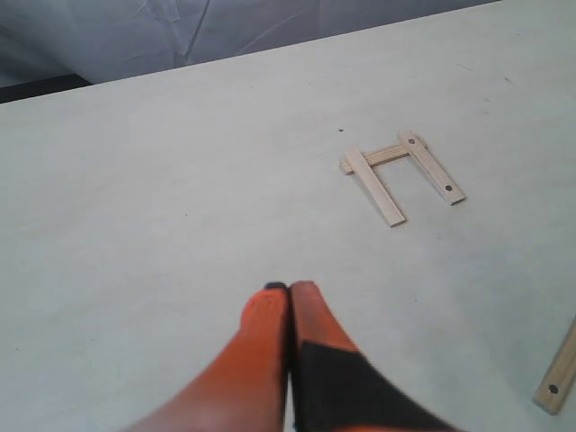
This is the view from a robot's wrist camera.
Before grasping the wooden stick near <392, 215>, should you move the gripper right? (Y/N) Y.
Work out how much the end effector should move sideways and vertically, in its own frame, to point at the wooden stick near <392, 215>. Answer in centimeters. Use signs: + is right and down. [11.4, 11.8]
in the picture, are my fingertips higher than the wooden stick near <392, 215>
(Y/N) N.
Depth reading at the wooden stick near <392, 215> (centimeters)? 48.5
